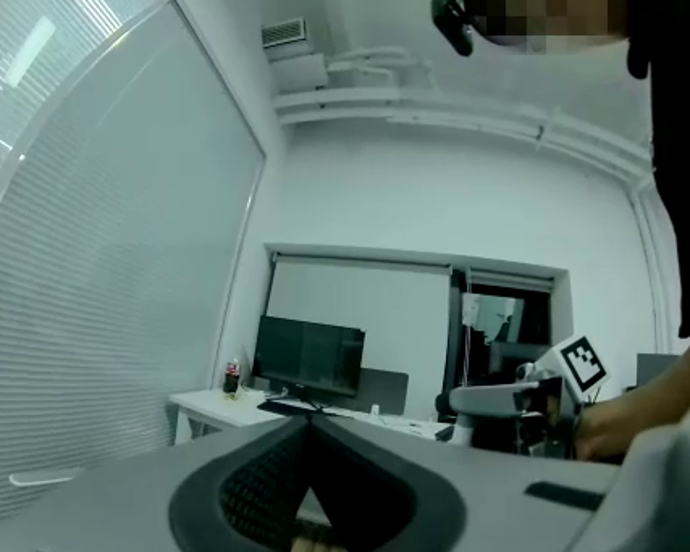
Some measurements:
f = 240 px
Between point (110, 142) and point (508, 188), which is further from where the shot was taken?

point (508, 188)

Say how far point (110, 142) is from point (464, 263).

6 ft

Farther one, point (202, 221) or point (81, 288)?

point (202, 221)

